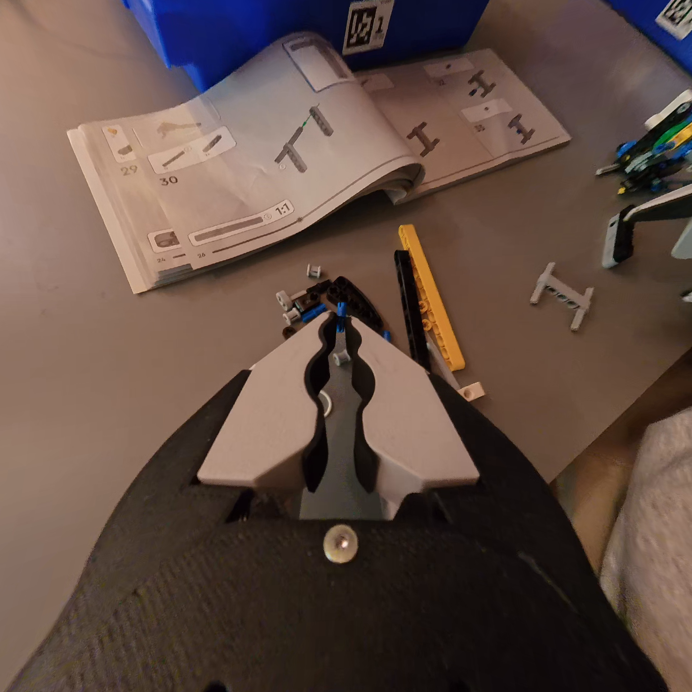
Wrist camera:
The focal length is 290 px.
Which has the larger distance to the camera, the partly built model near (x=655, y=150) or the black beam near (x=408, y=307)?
The partly built model

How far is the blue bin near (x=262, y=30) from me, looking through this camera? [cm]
18.6cm

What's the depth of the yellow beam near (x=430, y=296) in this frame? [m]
0.180m

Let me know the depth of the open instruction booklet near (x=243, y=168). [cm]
18.5cm

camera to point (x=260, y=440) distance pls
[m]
0.073m

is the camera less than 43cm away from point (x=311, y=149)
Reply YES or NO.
YES

